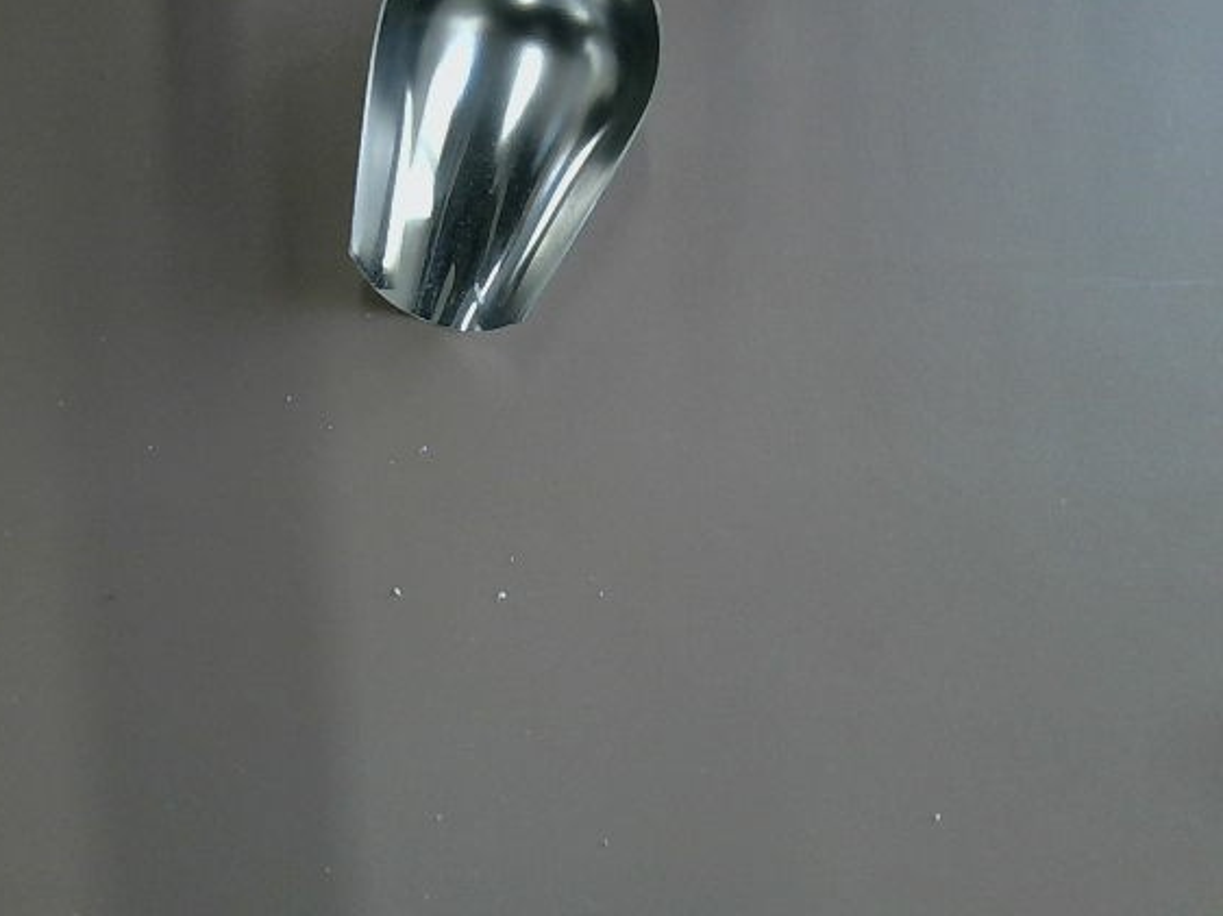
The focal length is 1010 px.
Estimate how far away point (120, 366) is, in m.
0.374
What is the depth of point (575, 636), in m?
0.384
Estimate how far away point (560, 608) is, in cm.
38.4
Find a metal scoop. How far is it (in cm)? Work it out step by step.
Pixel: (514, 55)
Edge pixels: (370, 75), (640, 118)
Span in pixels = sqrt((640 - 370)^2 + (118 - 75)^2) = 273 px
Actual span ≈ 9.4 cm
Depth = focal length * actual span / span in pixels = 1010 * 9.4 / 273 = 34.8 cm
